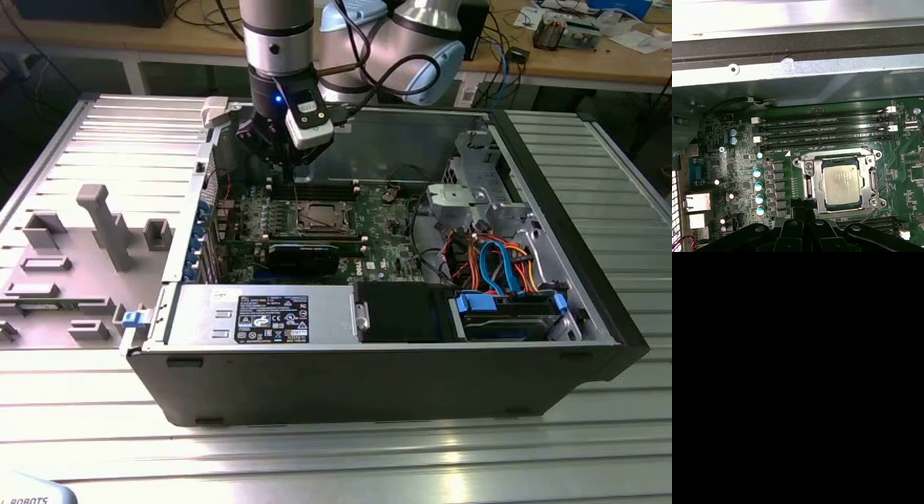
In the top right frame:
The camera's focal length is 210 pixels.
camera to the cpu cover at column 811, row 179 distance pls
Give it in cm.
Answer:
22.8 cm
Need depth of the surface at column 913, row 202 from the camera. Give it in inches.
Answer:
9.5 in
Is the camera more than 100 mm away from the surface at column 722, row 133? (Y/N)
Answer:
Y
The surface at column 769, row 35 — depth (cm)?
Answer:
8.6 cm
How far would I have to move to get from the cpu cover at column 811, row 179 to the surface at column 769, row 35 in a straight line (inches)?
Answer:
6.8 in
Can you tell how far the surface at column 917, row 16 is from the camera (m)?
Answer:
0.280 m
